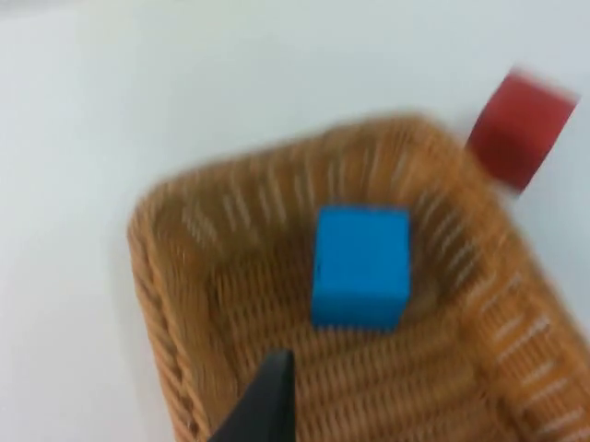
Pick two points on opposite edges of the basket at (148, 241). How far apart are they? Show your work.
True span ≈ 21.0 cm
Edges: (134, 278), (545, 278)
Span in pixels = 545 − 134 = 411 px
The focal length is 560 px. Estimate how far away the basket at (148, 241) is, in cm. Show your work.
Distance = focal length × true span ÷ span in pixels = 560 × 21.0 ÷ 411 = 28.6 cm
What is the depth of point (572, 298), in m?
0.357
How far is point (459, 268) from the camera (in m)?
0.335
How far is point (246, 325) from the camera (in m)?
0.332
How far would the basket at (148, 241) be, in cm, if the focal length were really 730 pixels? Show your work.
Distance = focal length × true span ÷ span in pixels = 730 × 21.0 ÷ 411 = 37.3 cm
